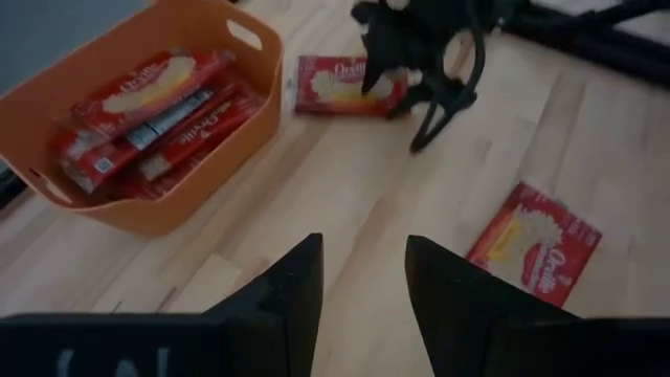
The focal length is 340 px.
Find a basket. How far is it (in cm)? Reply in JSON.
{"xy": [190, 24], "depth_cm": 42.6}
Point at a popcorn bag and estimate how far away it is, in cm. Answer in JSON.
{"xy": [534, 247], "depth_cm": 38.1}
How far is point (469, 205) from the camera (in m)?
0.416
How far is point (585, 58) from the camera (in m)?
0.539
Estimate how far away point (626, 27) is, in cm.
56.9
